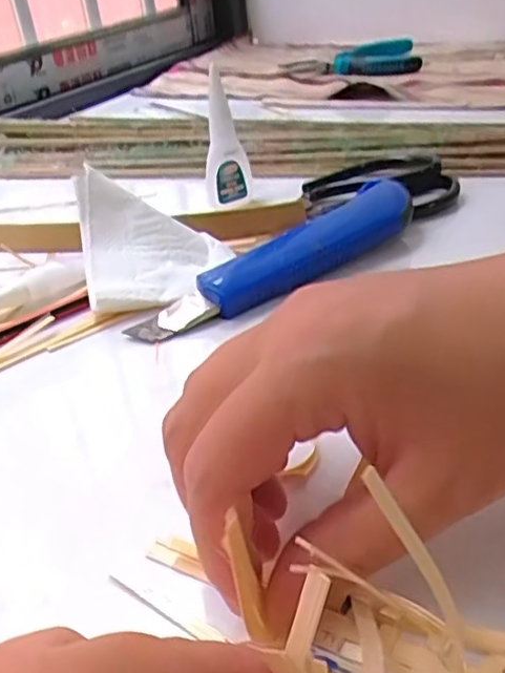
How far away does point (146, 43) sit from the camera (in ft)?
2.60

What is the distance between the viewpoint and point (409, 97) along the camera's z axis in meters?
0.60

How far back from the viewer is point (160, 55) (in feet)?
2.68

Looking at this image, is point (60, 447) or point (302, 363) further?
point (60, 447)

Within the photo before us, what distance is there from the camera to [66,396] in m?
0.29

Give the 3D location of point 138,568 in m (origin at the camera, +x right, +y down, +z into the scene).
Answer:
(-0.036, 0.073, 0.204)

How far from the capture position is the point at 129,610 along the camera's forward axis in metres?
0.19

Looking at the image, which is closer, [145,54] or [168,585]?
[168,585]

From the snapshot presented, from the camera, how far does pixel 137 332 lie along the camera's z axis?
0.32 metres

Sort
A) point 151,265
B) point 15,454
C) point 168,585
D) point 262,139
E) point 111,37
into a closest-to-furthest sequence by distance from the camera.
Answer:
1. point 168,585
2. point 15,454
3. point 151,265
4. point 262,139
5. point 111,37

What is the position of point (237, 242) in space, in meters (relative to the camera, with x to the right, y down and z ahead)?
(-0.009, -0.055, 0.384)

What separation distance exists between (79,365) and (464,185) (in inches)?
10.60

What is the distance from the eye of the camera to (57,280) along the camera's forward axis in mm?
359

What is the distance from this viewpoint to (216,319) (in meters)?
0.32

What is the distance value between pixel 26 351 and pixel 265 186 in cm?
22.3

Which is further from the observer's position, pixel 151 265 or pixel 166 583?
pixel 151 265

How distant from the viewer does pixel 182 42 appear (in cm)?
83.8

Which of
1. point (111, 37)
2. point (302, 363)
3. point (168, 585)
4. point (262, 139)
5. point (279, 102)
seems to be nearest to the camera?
point (302, 363)

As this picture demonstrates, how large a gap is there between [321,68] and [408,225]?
375mm

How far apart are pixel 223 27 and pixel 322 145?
458 millimetres

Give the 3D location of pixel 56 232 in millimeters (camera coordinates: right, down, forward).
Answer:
(-113, -60, 378)

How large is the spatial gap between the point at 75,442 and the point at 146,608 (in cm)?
9.7

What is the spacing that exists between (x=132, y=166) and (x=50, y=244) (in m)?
0.16
